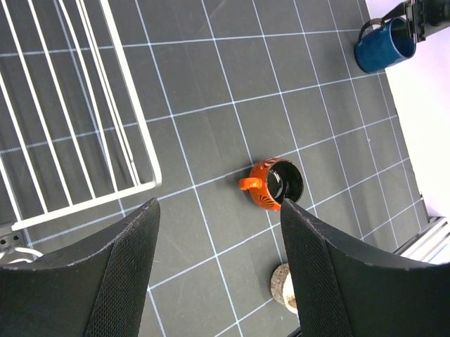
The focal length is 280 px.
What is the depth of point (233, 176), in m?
0.44
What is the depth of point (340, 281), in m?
0.07
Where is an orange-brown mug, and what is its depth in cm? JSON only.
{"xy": [274, 184], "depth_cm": 44.7}
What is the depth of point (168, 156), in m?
0.39
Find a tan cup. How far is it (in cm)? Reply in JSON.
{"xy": [283, 287], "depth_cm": 41.9}
